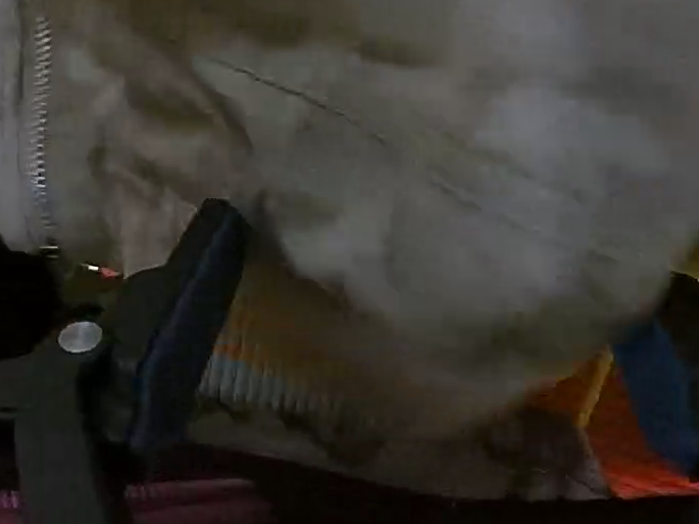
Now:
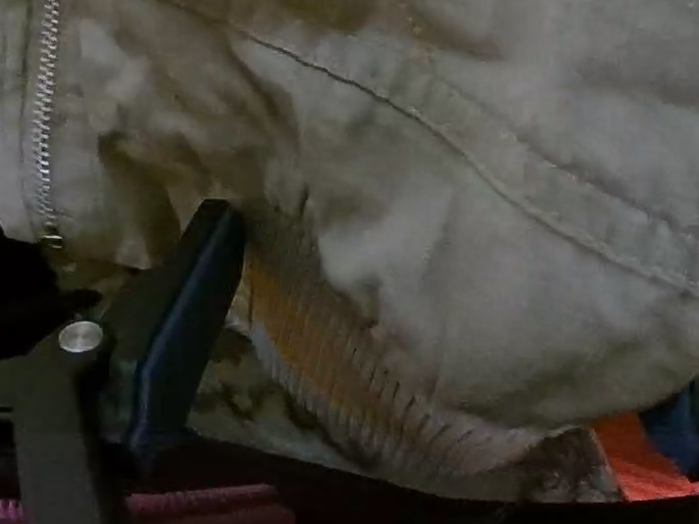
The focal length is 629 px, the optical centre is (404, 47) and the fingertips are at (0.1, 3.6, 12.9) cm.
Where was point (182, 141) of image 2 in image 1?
[153, 154]
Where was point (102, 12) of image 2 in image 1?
[83, 38]
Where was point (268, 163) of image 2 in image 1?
[229, 171]
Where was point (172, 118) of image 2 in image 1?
[145, 133]
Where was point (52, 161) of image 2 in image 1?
[48, 177]
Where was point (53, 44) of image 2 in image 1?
[45, 68]
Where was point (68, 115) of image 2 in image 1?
[61, 133]
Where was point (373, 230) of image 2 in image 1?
[330, 227]
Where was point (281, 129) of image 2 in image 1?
[238, 139]
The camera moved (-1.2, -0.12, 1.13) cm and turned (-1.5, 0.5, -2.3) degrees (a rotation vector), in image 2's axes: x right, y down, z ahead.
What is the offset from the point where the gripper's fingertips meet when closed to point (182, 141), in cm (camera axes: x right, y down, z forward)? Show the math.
Match in image 1: (153, 154)
Lens distortion: too large to triangulate
Depth by eye ~ 13.1 cm
Right of the camera ~ -4.9 cm
Down from the camera ~ 2.1 cm
Offset = (right, down, depth) - fingertips = (-4.9, 2.1, 13.1) - (0.1, 3.6, 12.9) = (-5.0, -1.5, 0.2) cm
If I closed now, would that point be between the fingertips? maybe
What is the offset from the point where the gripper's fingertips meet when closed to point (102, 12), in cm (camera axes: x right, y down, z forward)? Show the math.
Match in image 1: (83, 38)
Lens distortion: too large to triangulate
Depth by eye ~ 13.2 cm
Right of the camera ~ -6.9 cm
Down from the camera ~ -0.8 cm
Offset = (right, down, depth) - fingertips = (-6.9, -0.8, 13.2) - (0.1, 3.6, 12.9) = (-7.0, -4.4, 0.3) cm
If I closed now, would that point be between the fingertips? no
